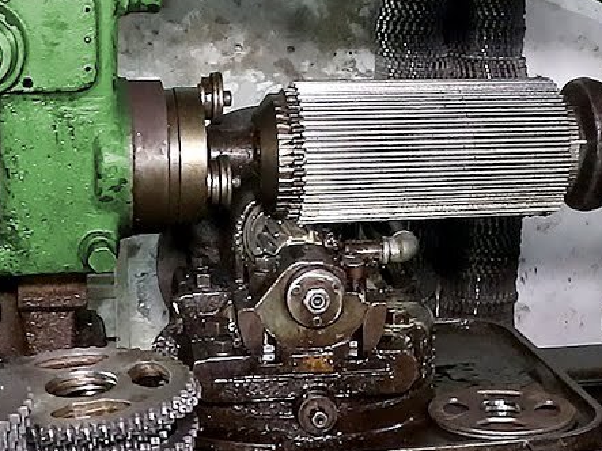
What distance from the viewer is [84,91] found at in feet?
5.28

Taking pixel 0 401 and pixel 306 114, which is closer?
pixel 0 401

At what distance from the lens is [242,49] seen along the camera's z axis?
2.77 m

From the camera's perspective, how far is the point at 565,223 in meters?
3.00

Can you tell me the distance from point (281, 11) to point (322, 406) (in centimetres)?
124

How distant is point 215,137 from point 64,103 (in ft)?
0.65

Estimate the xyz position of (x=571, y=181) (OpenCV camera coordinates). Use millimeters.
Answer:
(336, -54, 1811)

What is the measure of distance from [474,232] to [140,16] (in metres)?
0.72

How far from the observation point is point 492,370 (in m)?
1.96

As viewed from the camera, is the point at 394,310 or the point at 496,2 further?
the point at 496,2

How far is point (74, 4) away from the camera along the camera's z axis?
158 centimetres

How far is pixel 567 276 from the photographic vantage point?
3042 millimetres

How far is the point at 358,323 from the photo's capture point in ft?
5.62

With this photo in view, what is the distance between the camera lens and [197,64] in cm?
277

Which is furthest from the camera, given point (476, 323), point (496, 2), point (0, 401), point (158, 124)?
point (496, 2)

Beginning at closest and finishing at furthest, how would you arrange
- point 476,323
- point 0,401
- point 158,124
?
point 0,401 < point 158,124 < point 476,323

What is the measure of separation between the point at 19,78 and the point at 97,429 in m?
0.45

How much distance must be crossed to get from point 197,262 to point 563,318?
1.21 metres

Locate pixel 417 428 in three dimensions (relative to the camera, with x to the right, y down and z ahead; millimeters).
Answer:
(138, 239, 1738)

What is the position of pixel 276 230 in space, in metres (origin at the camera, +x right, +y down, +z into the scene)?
(-0.03, 0.01, 1.82)

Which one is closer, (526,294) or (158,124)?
(158,124)

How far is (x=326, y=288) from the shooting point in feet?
5.52

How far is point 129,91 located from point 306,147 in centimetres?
21
